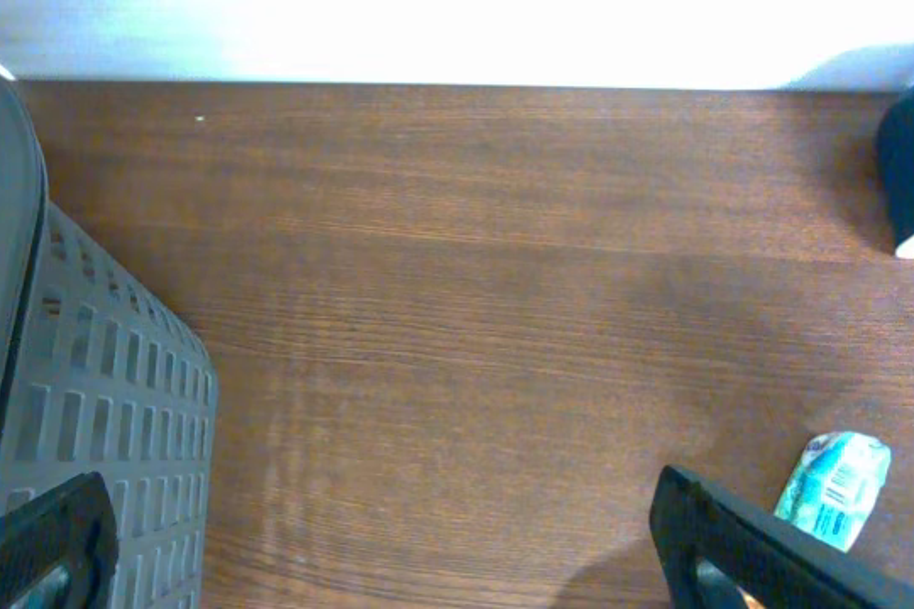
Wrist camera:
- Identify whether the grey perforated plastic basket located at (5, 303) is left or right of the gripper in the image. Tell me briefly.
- Looks like left.
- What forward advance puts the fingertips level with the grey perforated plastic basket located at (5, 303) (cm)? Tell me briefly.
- About 7.9 cm, forward only.
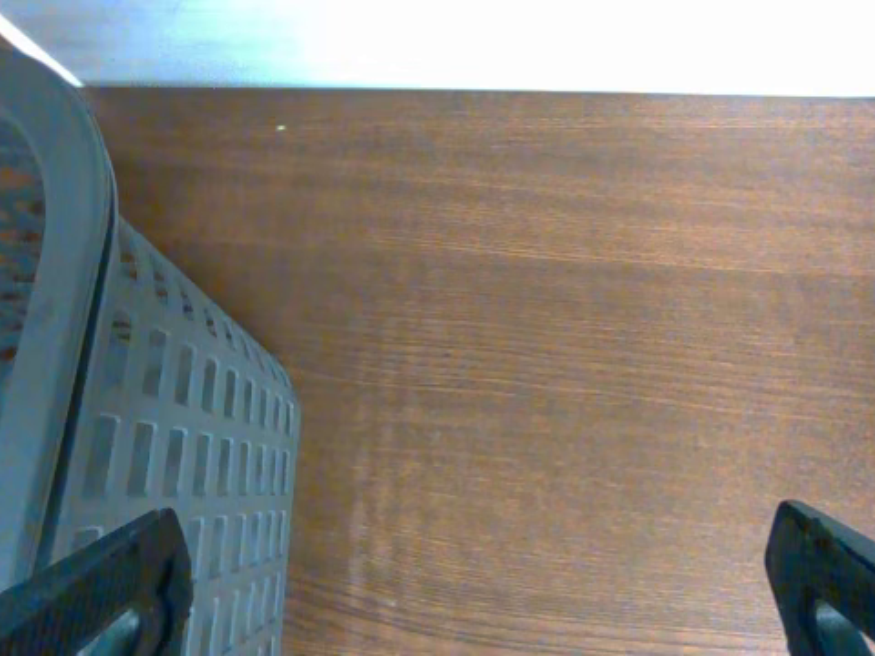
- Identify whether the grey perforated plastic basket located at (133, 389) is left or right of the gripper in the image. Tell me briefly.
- Looks like left.
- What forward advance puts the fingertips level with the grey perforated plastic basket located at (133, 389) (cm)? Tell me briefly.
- About 11.3 cm, forward only.
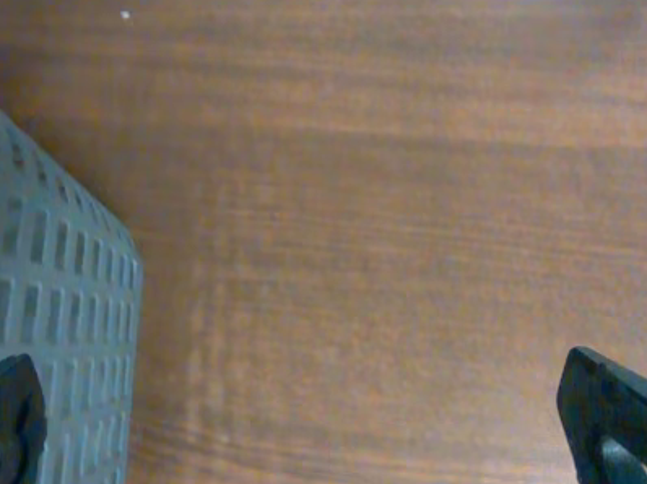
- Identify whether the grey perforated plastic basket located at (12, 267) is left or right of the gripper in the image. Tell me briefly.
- Looks like left.
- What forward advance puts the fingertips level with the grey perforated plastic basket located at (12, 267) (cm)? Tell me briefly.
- About 12.1 cm, forward only.
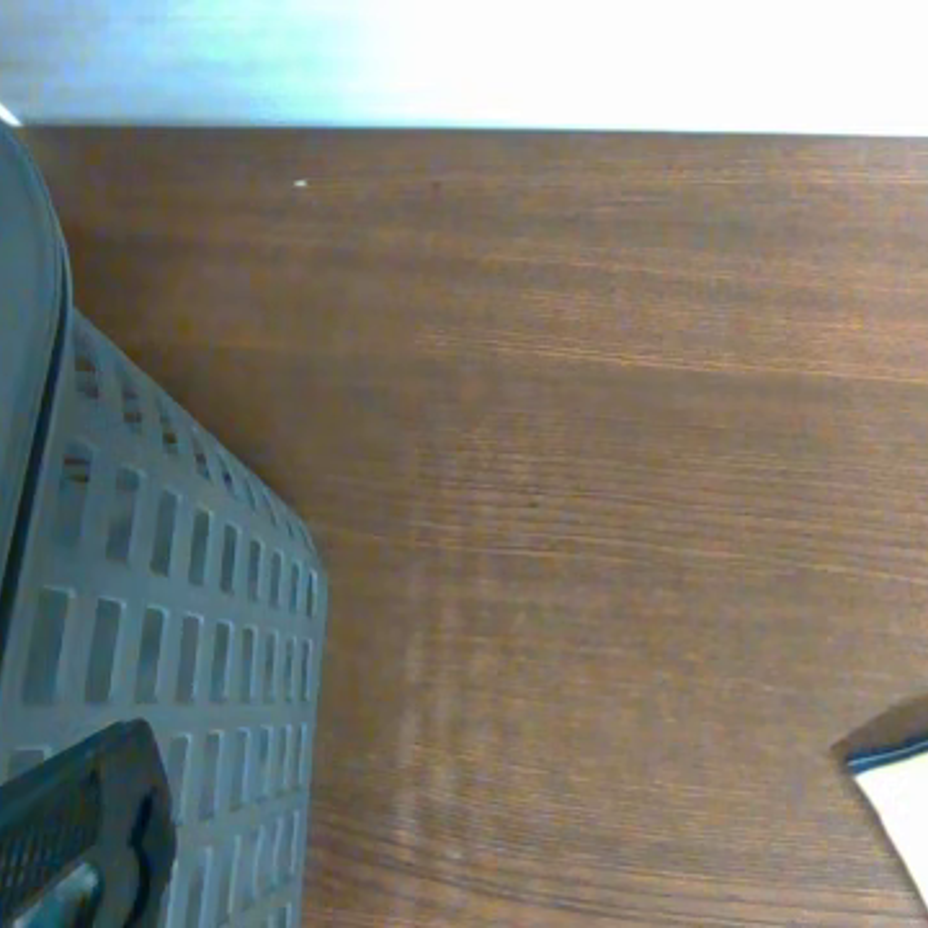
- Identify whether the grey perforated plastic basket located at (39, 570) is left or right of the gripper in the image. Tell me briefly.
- Looks like left.
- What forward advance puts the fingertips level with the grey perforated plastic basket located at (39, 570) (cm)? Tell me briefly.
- About 8.8 cm, forward only.
